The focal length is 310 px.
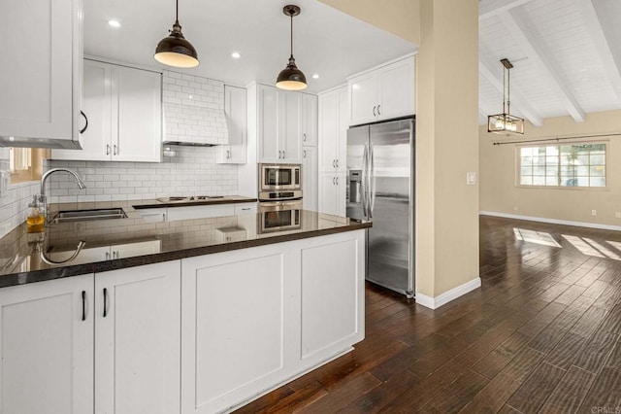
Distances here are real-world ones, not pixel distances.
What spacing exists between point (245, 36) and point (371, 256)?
265cm

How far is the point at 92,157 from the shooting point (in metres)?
3.41

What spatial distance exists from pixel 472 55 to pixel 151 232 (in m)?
3.61

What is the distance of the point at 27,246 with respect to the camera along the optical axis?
139 centimetres

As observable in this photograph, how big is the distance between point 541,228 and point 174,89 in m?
8.16

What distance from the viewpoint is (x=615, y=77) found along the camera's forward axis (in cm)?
561

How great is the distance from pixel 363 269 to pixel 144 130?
3.07 m

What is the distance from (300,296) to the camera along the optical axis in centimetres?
189

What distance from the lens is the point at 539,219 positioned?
834cm

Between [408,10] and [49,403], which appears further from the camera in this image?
[408,10]

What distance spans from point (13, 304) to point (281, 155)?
12.0ft

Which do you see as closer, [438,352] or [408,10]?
[438,352]

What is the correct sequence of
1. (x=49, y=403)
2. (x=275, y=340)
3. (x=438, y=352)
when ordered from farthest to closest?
(x=438, y=352) > (x=275, y=340) > (x=49, y=403)

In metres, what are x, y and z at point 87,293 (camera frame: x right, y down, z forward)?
(-0.85, 0.33, 1.19)

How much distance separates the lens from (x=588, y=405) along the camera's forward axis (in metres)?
1.71

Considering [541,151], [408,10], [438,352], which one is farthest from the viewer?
[541,151]

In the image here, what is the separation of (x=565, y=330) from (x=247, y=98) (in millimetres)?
4344

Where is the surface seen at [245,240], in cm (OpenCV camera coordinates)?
(-33, 17, 157)

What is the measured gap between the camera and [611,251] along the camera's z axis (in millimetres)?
5164

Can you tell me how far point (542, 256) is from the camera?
4.90 meters

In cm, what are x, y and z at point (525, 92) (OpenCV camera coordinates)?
(487, -258, 707)

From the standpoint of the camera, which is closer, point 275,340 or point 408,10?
point 275,340

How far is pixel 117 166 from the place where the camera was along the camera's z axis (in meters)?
3.79
